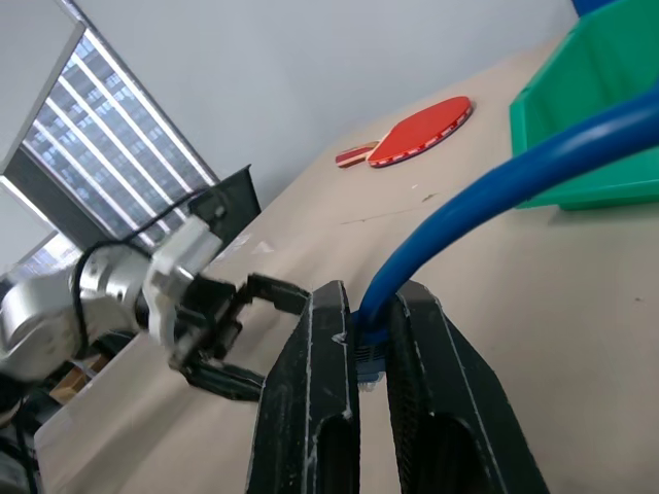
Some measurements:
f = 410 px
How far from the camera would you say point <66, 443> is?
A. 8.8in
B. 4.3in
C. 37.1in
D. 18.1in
D
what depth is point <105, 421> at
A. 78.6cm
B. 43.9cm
B
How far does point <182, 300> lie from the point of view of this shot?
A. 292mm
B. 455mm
A
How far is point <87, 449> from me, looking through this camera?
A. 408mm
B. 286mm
A
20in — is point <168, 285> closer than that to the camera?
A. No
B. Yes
B
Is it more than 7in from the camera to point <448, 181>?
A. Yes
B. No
A
